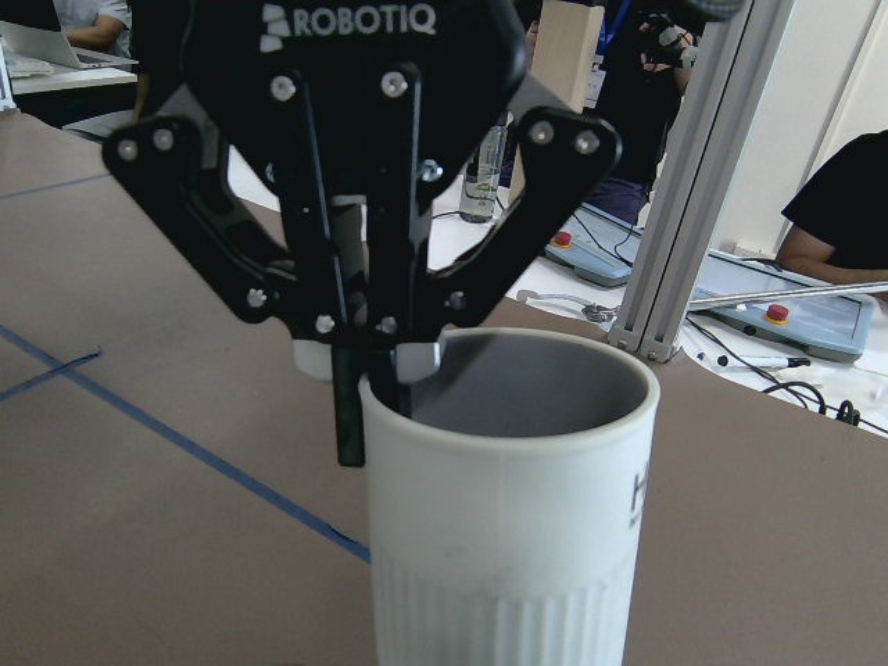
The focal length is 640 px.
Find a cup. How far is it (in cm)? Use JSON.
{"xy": [507, 486], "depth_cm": 13.2}
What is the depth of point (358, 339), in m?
0.175
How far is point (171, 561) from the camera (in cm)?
39.7
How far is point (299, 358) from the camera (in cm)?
18.1
